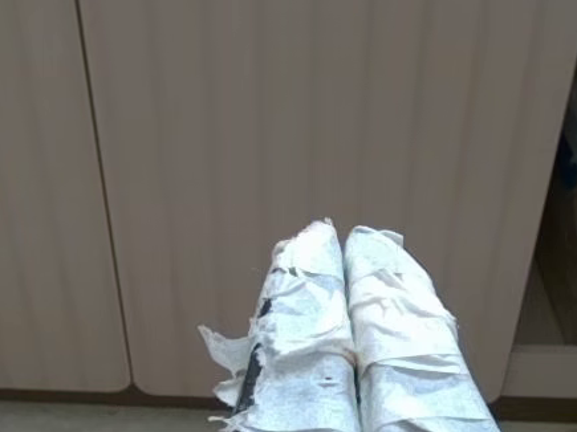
What is the distance between the camera and the spot at pixel 49,377?
[A] 99 cm [B] 64 cm
[A] 99 cm
How far do you reckon the spot at pixel 49,377 is from the spot at pixel 502,41?
[A] 61 cm [B] 42 cm
[A] 61 cm
Tell me: the spot at pixel 567,334 or the spot at pixel 478,54, which is nearer the camera?
[A] the spot at pixel 567,334 [B] the spot at pixel 478,54
[B] the spot at pixel 478,54
Pick the nearer of the spot at pixel 212,316 and the spot at pixel 502,41.
[A] the spot at pixel 502,41 [B] the spot at pixel 212,316
[A] the spot at pixel 502,41
Is the separation between the spot at pixel 96,375 and the camera under 200 cm?
[A] Yes [B] No
[A] Yes
what is distance of the spot at pixel 102,243 to the camera
[A] 53 cm [B] 145 cm [C] 88 cm
[C] 88 cm
Please give distance of the spot at pixel 567,334 from the spot at pixel 478,54.
[A] 41 cm [B] 85 cm
[A] 41 cm
